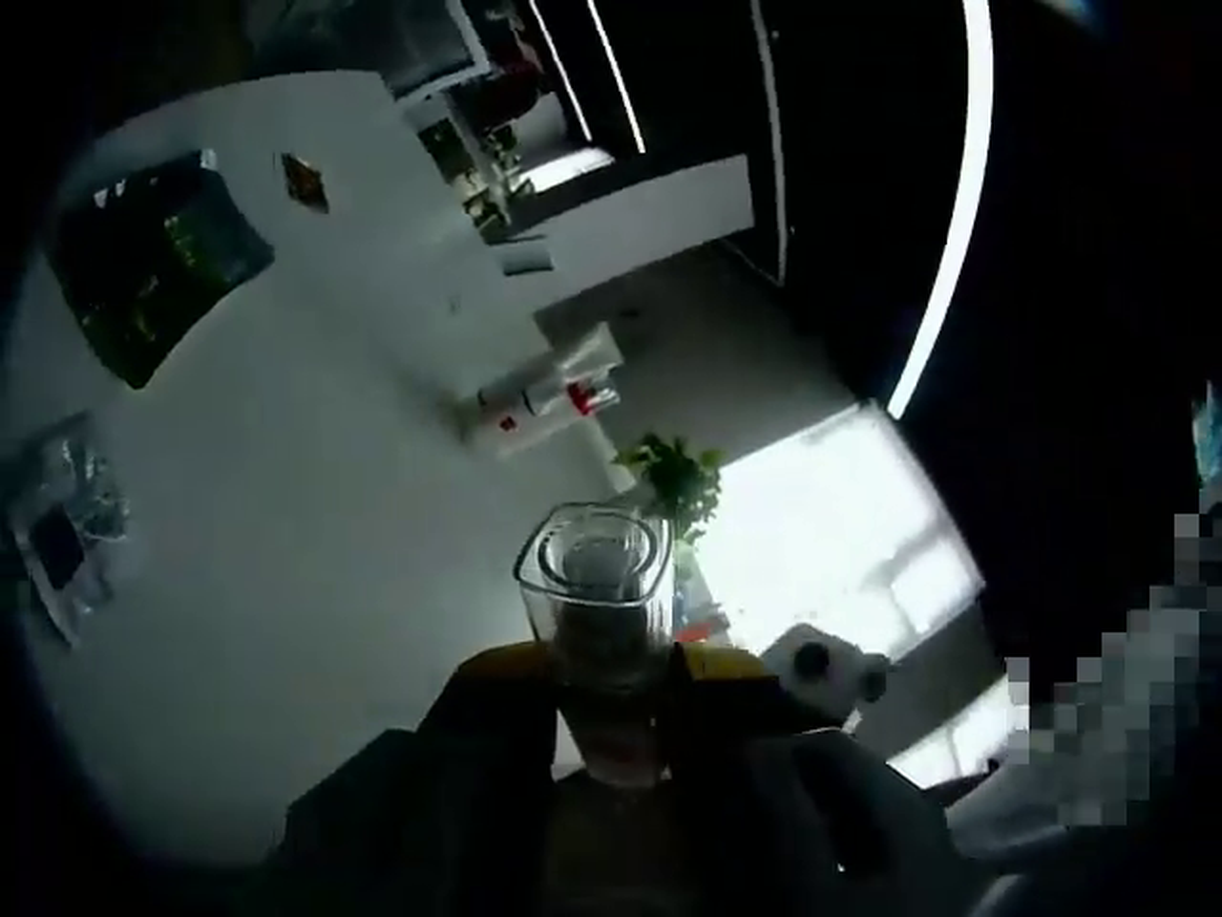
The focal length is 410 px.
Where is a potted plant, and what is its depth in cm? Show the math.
Pixel: (669, 478)
Edges: (648, 432), (712, 515)
Size in the image = √((712 - 648)² + (515 - 432)²) = 105 px
True size ≈ 35.0 cm
Distance from the camera = focal length × true size / size in the image = 410 × 35.0 / 105 = 136.7 cm
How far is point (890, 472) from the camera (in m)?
2.440
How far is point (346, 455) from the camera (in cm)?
21.4
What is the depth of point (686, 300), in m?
3.418
